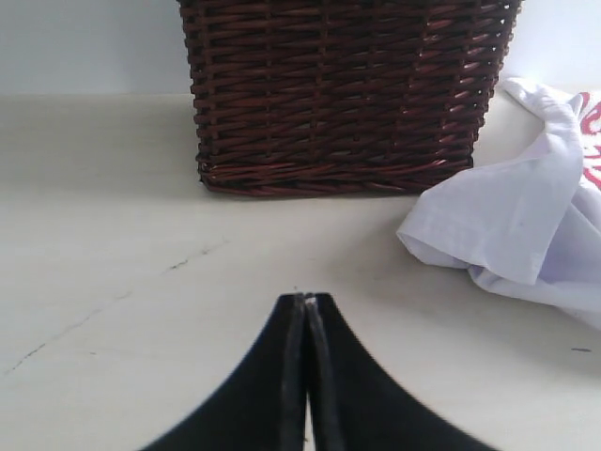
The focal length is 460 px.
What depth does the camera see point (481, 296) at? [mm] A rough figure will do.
Approx. 364 mm

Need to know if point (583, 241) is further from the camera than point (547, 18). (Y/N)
N

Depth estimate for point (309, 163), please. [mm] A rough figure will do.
Approx. 442 mm

